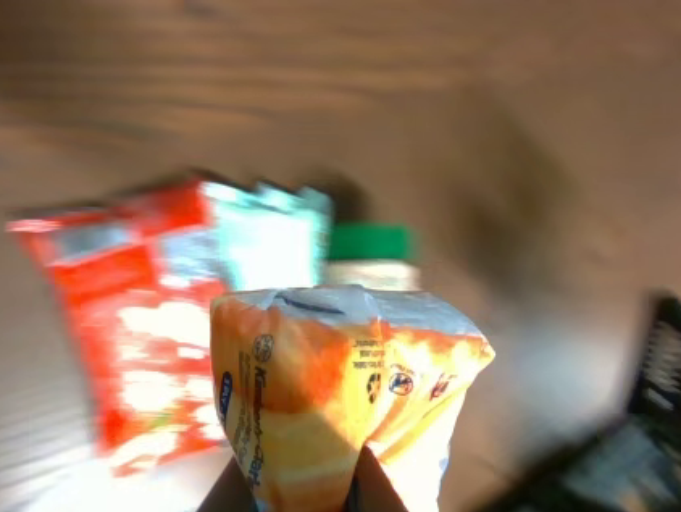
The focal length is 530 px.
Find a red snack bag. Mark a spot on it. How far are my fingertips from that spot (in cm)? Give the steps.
Where the fingertips would meet: at (285, 477), depth ≈ 9.5 cm
Red snack bag: at (128, 256), depth ≈ 29.1 cm
Forward = object depth - fingertip depth = 29.1 - 9.5 = 19.6 cm
Right of the fingertips ≈ -8.9 cm
Down from the fingertips ≈ -5.4 cm
Distance = √(forward² + right² + down²) = √(19.6² + (-8.9)² + (-5.4)²) = 22.2 cm
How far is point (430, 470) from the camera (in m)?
0.107
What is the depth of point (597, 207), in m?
0.565
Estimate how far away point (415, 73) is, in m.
0.432
